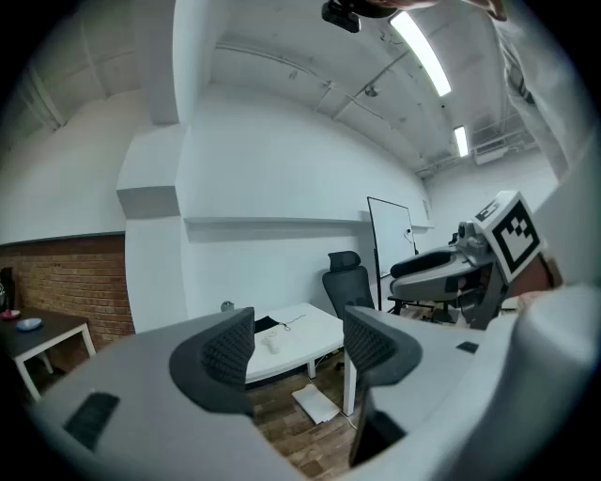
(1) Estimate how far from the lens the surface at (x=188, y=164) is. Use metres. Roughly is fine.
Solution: Around 0.79m.
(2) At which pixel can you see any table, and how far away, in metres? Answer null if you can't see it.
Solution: (x=315, y=328), 0.70m
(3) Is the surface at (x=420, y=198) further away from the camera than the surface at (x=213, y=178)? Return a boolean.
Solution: True
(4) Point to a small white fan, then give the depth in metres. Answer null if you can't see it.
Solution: null
